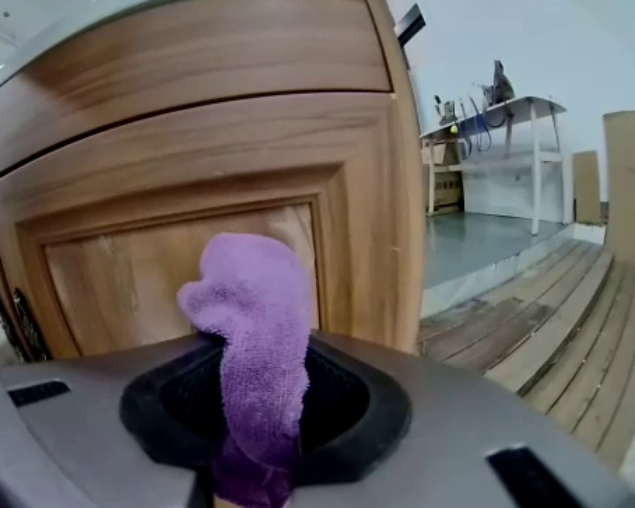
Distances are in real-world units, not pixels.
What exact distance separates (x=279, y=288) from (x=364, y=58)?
0.122 metres

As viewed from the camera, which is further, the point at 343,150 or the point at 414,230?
the point at 414,230

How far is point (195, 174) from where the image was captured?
0.254ft

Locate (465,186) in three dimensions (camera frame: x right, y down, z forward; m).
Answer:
(1.473, -0.606, 1.868)

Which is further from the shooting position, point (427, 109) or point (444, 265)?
point (427, 109)

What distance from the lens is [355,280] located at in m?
0.112

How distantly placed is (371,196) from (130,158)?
11.8 cm

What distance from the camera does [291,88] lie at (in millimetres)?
80

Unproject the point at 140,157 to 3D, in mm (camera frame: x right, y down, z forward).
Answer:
(-79, -43, 68)

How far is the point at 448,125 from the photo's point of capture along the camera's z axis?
133.9 centimetres

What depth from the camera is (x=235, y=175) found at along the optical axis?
83mm

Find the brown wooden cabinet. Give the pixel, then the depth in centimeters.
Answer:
(195, 226), 8.7 centimeters

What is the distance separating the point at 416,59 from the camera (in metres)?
2.286

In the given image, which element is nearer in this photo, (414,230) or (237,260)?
(237,260)

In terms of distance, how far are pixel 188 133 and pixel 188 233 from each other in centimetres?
4.7

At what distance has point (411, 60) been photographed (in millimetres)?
2371

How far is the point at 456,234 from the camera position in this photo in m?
1.225

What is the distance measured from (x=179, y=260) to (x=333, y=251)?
0.077m
